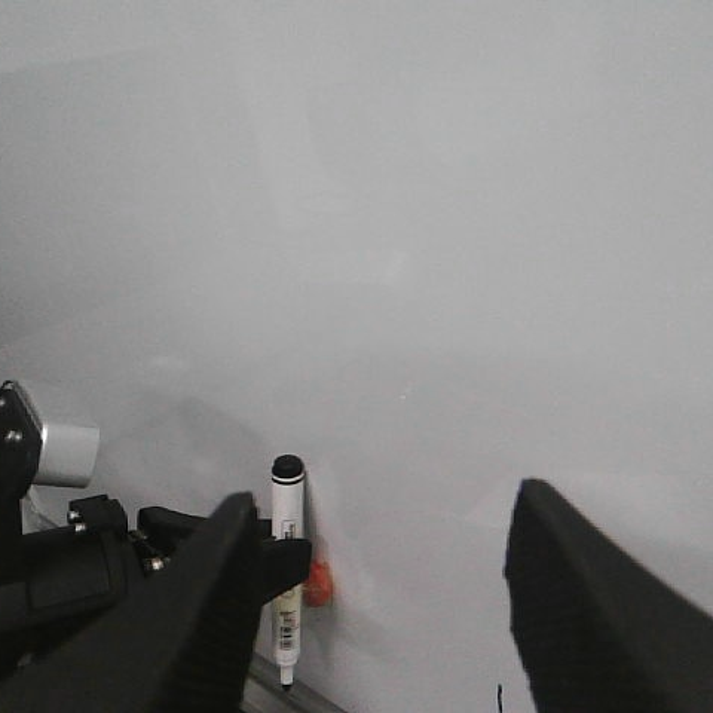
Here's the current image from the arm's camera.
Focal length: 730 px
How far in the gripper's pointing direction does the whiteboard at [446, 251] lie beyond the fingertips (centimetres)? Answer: 13 cm.
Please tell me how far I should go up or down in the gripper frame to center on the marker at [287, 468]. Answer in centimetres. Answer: Move the gripper 11 cm down.
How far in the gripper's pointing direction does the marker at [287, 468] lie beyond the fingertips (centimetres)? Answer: 20 cm.
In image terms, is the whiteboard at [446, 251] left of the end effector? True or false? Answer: False
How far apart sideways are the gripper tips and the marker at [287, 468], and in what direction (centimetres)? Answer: Just about 4 cm left.
